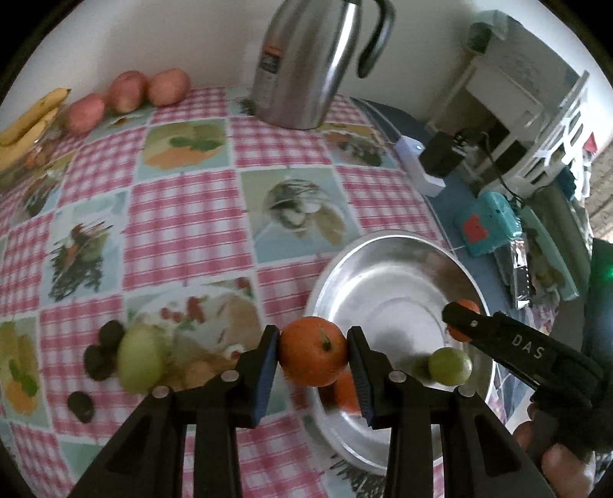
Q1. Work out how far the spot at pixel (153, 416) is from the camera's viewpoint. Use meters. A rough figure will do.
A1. 0.05 m

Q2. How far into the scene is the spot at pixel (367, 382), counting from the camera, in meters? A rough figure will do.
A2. 0.07 m

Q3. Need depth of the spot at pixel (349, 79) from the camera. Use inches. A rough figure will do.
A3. 15 in

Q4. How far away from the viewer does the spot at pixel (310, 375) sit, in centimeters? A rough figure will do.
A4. 10 cm

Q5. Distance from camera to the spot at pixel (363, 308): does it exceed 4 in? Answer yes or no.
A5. yes

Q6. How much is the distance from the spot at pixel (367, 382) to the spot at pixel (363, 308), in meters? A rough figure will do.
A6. 0.14 m

